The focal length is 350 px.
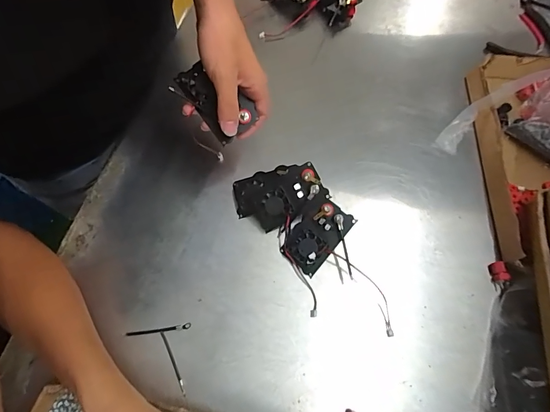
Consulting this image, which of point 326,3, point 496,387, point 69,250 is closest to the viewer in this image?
point 496,387

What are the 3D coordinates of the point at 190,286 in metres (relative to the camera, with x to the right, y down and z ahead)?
(-0.103, 0.098, 0.424)

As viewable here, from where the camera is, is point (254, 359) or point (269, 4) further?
point (269, 4)

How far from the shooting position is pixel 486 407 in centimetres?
36.7

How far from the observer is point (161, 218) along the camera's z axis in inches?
18.01

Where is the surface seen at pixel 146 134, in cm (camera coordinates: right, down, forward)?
(-18.2, -10.2, 49.5)

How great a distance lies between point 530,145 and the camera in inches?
18.73

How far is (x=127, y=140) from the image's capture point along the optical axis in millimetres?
495

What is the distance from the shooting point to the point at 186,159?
1.597 ft

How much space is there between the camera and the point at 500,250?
439 millimetres

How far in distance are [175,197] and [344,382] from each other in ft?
1.01

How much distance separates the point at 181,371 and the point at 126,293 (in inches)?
4.52

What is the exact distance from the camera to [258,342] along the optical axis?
15.88 inches

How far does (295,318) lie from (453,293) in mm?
193

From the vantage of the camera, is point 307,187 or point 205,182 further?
point 205,182

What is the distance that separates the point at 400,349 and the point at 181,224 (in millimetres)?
305

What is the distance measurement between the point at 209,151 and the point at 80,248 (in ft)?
0.68

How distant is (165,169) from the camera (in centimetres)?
48.2

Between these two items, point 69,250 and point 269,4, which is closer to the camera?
point 69,250

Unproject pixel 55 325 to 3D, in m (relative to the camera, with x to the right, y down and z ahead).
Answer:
(-0.212, 0.116, 0.336)

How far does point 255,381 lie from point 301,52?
52.5 centimetres

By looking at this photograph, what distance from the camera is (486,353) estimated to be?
389mm

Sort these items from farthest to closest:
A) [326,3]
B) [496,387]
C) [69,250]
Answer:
[326,3] > [69,250] > [496,387]
